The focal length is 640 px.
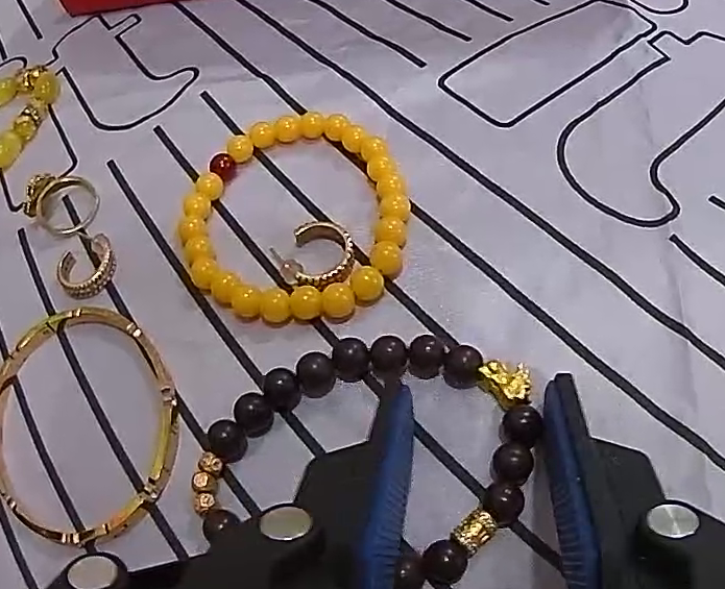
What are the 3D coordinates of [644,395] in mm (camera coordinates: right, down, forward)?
(57, 22, 123)

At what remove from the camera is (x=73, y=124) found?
20.8 cm

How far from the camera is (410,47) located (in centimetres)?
19.7

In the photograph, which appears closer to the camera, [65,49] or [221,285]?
[221,285]

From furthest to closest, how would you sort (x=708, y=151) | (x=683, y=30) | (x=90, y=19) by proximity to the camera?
(x=90, y=19)
(x=683, y=30)
(x=708, y=151)

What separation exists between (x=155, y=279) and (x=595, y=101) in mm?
131

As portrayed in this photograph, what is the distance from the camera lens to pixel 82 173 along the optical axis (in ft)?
0.632

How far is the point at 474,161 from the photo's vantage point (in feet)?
0.544

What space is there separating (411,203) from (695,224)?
0.234 feet

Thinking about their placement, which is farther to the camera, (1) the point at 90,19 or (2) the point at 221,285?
(1) the point at 90,19

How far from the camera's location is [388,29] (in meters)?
0.203

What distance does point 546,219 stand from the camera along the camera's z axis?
0.498 feet

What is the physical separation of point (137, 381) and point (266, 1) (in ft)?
0.501

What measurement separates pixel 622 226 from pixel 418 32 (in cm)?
9.9

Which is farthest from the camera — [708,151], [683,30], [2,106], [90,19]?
[90,19]

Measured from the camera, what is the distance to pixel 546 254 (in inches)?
5.76

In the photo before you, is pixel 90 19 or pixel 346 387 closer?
pixel 346 387

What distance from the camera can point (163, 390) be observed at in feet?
0.468

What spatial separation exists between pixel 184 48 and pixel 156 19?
3.3 cm

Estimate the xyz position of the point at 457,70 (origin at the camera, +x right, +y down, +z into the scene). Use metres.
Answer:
(0.028, -0.068, 0.187)

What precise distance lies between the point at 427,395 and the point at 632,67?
0.121 meters

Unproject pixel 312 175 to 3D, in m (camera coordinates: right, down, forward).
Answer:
(-0.014, -0.032, 0.173)

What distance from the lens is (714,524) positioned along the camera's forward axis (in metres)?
0.067
